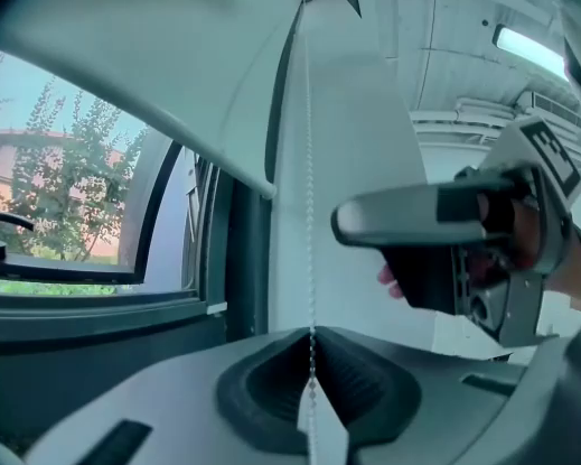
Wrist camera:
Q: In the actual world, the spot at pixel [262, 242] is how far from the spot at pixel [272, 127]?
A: 20 cm.
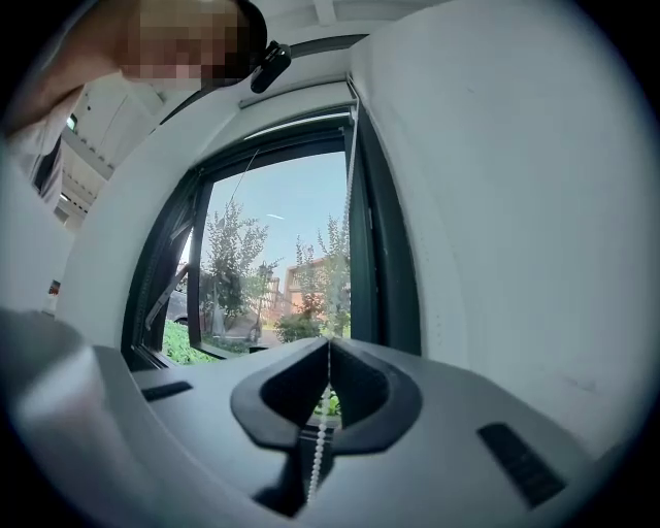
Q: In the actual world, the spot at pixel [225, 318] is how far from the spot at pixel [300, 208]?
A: 47 cm.
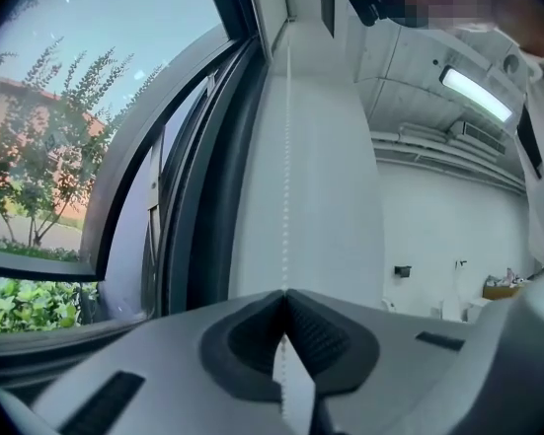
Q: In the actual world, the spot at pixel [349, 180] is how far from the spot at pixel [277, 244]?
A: 15 cm.
